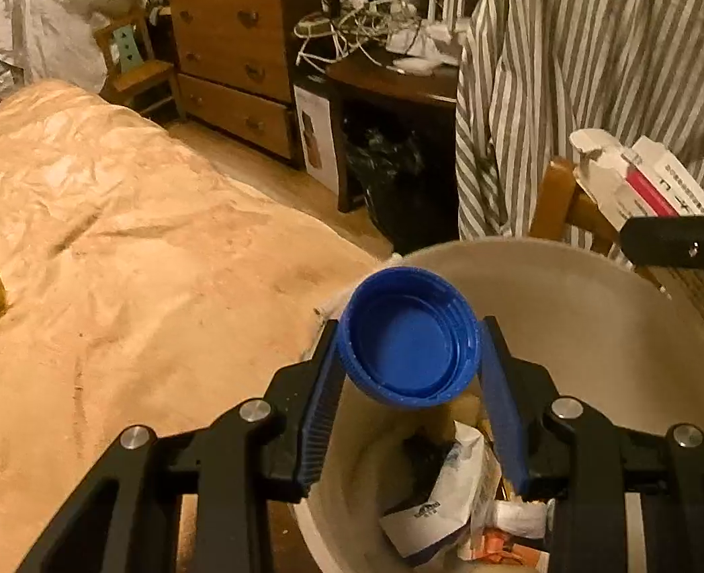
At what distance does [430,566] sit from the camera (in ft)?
0.871

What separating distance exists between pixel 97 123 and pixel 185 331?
1.588 feet

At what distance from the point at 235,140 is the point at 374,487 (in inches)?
57.33

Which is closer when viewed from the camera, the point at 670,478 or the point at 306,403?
the point at 670,478

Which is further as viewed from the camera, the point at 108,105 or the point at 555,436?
the point at 108,105

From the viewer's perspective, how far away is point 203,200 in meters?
0.346

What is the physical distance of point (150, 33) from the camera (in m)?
1.480

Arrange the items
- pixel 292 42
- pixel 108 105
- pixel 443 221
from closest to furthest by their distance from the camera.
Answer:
pixel 108 105, pixel 443 221, pixel 292 42

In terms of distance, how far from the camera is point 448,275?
0.260 m

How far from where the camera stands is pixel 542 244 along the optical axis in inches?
9.95

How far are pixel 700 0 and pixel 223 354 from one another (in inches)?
27.42

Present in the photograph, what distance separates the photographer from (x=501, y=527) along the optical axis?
0.279 m

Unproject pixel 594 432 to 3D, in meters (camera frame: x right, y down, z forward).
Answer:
(0.045, 0.030, 0.065)

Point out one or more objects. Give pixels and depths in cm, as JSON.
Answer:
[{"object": "blue cap", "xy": [410, 337], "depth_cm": 12.0}, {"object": "bed", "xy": [107, 260], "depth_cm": 31.0}, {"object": "box", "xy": [645, 186], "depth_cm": 12.5}, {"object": "bin", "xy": [631, 321], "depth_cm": 23.3}]

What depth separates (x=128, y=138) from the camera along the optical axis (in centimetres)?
47.2

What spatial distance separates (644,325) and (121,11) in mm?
2083

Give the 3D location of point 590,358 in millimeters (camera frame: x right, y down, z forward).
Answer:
(179, 60, 274)

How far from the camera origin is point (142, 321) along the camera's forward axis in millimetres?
266
